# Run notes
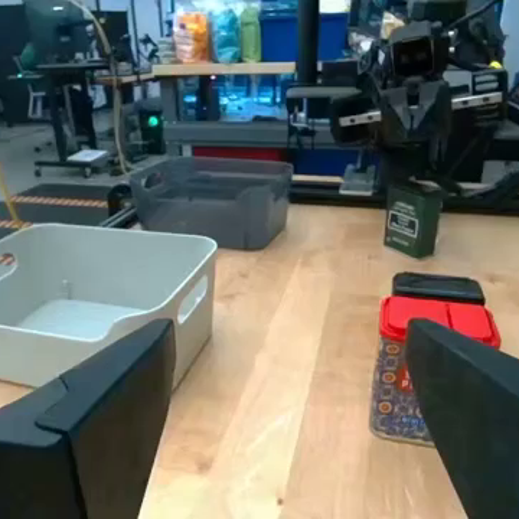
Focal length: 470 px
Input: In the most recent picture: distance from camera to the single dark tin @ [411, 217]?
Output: 53.5 cm
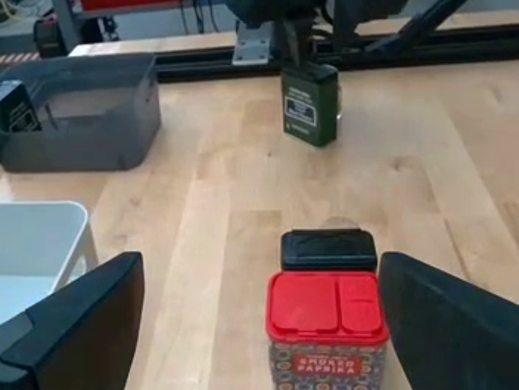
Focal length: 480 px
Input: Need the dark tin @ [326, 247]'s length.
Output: 5.6 cm
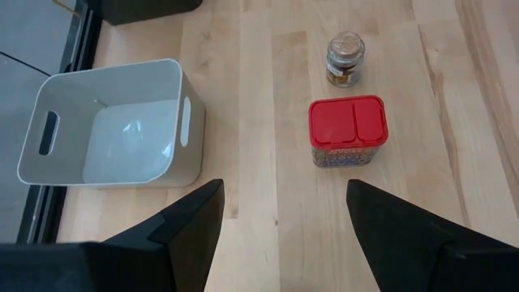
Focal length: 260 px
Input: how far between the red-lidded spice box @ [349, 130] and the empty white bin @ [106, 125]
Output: 33.8 cm
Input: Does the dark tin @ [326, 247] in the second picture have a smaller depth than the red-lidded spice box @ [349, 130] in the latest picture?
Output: no
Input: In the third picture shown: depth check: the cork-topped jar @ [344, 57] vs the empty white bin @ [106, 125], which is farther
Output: the empty white bin
